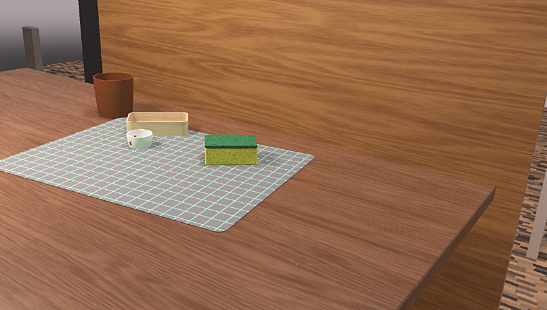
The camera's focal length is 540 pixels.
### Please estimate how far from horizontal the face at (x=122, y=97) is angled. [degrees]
87 degrees.

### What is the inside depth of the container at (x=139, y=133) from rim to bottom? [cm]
1.9 centimetres.

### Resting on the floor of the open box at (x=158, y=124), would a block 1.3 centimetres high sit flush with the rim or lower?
Yes.

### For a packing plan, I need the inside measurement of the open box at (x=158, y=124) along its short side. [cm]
6.9 centimetres.

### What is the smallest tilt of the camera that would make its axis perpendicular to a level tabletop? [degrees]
69 degrees.

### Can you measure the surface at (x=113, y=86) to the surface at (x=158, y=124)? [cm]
16.9 centimetres.

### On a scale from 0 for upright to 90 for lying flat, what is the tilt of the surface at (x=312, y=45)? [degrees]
0 degrees.

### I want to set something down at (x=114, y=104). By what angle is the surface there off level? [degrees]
86 degrees.

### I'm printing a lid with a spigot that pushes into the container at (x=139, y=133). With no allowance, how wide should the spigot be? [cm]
4.6 centimetres.

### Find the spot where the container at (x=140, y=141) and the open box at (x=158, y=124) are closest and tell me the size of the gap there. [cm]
3.3 centimetres.

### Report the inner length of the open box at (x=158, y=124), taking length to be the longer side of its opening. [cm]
12.4 centimetres.

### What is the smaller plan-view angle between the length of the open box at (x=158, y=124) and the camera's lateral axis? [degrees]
8 degrees.

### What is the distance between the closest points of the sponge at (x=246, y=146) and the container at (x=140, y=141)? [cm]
11.5 centimetres.

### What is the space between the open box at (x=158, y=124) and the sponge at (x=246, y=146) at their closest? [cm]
12.0 centimetres.

